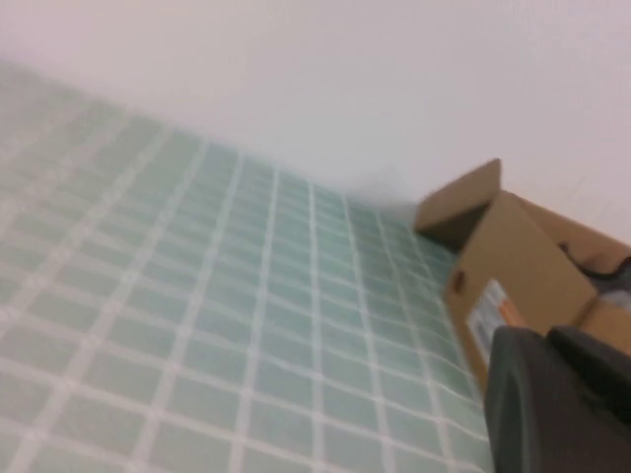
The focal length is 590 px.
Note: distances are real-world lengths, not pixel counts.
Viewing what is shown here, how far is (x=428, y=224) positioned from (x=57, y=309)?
50.7 centimetres

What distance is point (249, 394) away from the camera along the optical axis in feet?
1.248

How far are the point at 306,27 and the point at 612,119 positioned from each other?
0.385m

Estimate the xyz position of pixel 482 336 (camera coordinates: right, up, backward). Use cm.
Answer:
(15.2, -8.2, -53.2)

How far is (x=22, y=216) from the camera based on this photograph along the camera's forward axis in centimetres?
45.4

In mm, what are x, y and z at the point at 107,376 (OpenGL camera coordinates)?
(-117, -76, -344)

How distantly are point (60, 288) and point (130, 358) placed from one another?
0.076m

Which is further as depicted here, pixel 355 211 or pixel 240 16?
pixel 355 211

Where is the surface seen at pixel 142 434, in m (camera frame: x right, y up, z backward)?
(-0.090, -0.101, -0.318)

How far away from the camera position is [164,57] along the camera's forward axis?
73.3 cm

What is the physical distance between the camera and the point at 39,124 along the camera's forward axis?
2.032 feet

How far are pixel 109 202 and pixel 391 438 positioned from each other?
315 millimetres

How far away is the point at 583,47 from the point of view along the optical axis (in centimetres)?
69.1

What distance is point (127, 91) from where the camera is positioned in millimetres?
757

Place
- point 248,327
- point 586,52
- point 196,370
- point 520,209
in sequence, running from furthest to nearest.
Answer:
point 586,52, point 520,209, point 248,327, point 196,370

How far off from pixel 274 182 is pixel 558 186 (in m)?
0.362

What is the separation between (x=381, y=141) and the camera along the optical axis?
76.2 centimetres

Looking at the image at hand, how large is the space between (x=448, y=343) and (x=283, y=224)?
8.47 inches

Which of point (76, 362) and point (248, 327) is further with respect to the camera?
point (248, 327)

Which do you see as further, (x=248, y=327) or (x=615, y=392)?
(x=248, y=327)

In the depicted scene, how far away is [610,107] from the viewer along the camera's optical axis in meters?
0.719

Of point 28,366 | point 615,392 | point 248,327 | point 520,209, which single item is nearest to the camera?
point 615,392

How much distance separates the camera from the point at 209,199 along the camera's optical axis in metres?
0.627
